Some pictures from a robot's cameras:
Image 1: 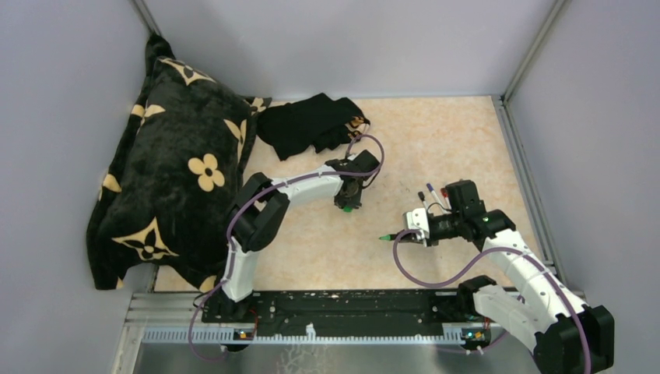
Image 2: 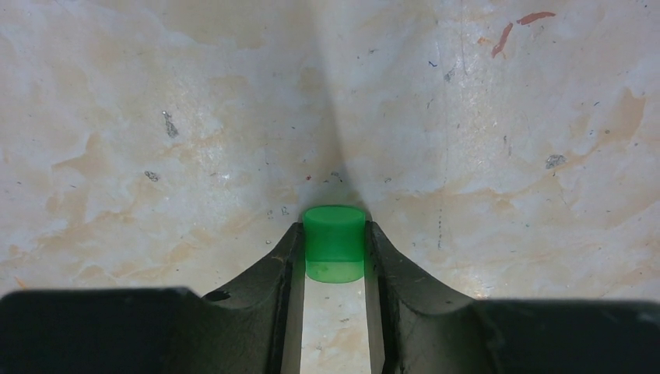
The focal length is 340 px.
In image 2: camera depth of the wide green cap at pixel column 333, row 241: 136 mm
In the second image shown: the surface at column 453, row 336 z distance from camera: 43 mm
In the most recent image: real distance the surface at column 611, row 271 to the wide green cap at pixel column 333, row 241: 136 mm
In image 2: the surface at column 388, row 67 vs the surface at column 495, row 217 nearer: The surface at column 388, row 67
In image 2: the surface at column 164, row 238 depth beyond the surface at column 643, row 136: 28 mm
